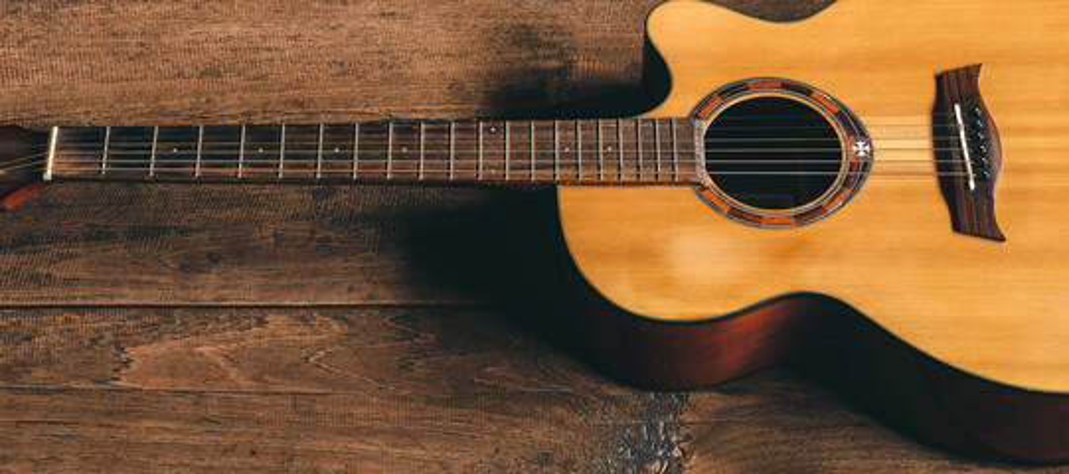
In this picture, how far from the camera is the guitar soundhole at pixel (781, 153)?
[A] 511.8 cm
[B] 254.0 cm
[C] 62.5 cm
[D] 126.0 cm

[C]

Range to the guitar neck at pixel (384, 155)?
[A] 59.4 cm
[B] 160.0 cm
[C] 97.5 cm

[A]

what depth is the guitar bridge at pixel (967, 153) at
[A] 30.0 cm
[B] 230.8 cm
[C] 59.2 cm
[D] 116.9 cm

[C]

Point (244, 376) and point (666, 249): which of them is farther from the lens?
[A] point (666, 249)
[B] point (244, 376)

[B]

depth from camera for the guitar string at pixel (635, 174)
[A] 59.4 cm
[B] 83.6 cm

[A]

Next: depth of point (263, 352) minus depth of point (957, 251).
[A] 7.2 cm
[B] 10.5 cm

[B]

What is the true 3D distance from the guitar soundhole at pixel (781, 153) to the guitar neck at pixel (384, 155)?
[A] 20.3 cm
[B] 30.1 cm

[B]

